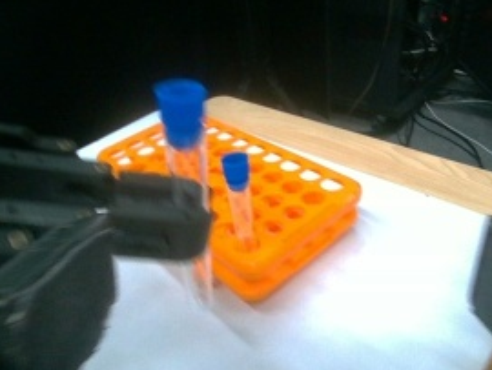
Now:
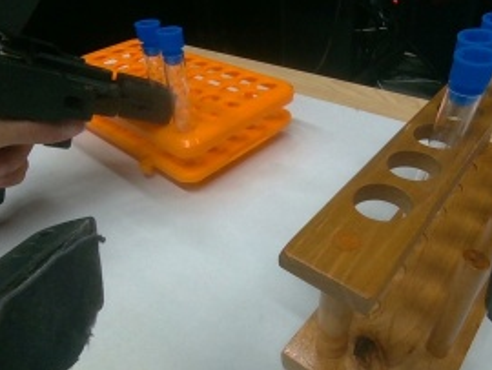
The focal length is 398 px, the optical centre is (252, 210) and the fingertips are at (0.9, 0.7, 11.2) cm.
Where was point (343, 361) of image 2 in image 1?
out of view
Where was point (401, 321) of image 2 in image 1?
out of view
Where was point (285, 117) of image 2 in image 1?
[352, 215]
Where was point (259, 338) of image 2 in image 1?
out of view
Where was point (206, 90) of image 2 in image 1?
[266, 188]
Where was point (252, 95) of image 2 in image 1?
[316, 198]
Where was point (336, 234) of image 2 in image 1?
out of view
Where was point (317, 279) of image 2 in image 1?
out of view
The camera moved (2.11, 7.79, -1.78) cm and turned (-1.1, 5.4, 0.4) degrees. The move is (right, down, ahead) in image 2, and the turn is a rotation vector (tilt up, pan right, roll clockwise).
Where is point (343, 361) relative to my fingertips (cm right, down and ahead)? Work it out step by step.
Same point in image 1: out of view, so can't triangulate
Depth by eye ≈ 17.9 cm
Right of the camera = (x − centre x) × depth / focal length = (343 − 252) × 17.9 / 398 = 4.1 cm
Down from the camera = (y − centre y) × depth / focal length = (361 − 210) × 17.9 / 398 = 6.8 cm
Offset = (right, down, depth) − fingertips = (4.1, 6.8, 17.9) − (0.9, 0.7, 11.2) = (3.2, 6.1, 6.7) cm
Would closing now pinch that exact spot? no
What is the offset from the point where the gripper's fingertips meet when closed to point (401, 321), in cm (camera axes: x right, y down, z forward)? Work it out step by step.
Same point in image 1: out of view, so can't triangulate
Depth by eye ≈ 19.2 cm
Right of the camera = (x − centre x) × depth / focal length = (401 − 252) × 19.2 / 398 = 7.2 cm
Down from the camera = (y − centre y) × depth / focal length = (321 − 210) × 19.2 / 398 = 5.4 cm
Offset = (right, down, depth) − fingertips = (7.2, 5.4, 19.2) − (0.9, 0.7, 11.2) = (6.3, 4.7, 8.0) cm
Would closing now pinch that exact spot? no
